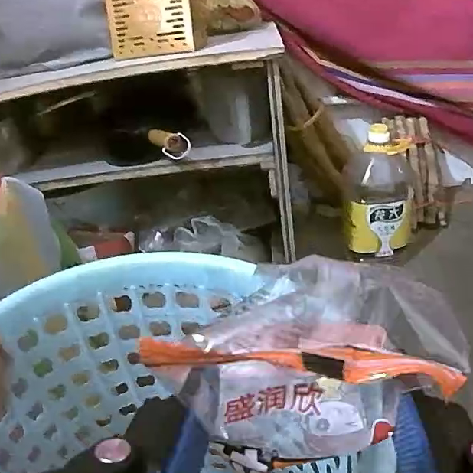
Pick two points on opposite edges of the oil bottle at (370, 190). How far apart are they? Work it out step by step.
True size ≈ 15.5 cm
Endpoints: (344, 190), (412, 190)
Size in the image = 412 - 344 = 68 px
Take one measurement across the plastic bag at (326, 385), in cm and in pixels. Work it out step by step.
True size ≈ 4.5 cm
Endpoints: (264, 282), (364, 447)
Size in the image = √((364 - 264)² + (447 - 282)²) = 193 px
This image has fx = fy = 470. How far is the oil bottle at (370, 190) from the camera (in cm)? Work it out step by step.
Depth = focal length · true size / size in the image = 470 · 15.5 / 68 = 107.1 cm
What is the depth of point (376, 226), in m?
1.051
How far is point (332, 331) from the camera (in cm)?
10.1
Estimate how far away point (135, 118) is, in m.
0.880
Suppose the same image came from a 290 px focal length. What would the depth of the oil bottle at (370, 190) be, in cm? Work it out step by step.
Depth = focal length · true size / size in the image = 290 · 15.5 / 68 = 66.1 cm
